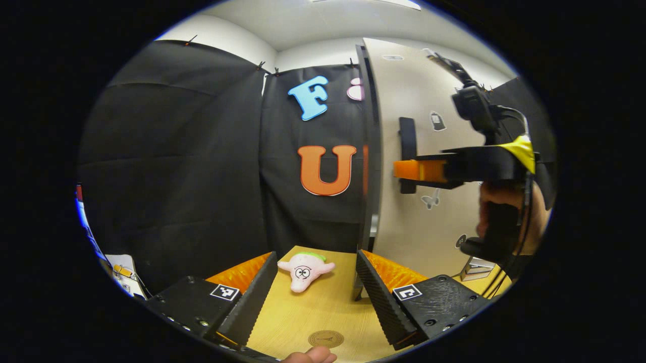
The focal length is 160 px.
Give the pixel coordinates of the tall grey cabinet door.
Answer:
(429, 96)

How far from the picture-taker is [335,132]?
0.773 metres

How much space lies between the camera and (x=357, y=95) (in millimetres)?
732

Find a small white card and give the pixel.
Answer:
(474, 270)

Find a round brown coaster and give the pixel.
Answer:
(326, 338)

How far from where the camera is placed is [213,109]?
524mm

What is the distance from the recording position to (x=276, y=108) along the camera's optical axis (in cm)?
81.0

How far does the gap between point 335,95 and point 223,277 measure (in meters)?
0.928

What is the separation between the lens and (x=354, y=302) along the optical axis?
38.9cm

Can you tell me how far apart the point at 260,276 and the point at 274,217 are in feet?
2.702

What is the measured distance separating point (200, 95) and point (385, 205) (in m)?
0.804

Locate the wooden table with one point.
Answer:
[312,313]

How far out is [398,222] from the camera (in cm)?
23.8

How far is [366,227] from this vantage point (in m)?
0.325

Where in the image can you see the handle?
[406,136]

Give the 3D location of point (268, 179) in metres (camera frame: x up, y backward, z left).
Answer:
(0.027, -0.825, 0.284)

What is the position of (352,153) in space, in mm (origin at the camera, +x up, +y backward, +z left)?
(167, -752, -146)

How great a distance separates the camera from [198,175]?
0.529 m

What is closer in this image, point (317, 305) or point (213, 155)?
point (317, 305)

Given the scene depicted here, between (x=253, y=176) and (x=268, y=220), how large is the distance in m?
0.300

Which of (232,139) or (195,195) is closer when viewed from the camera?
(195,195)

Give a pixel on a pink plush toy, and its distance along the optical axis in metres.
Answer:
(304, 264), 0.500 metres
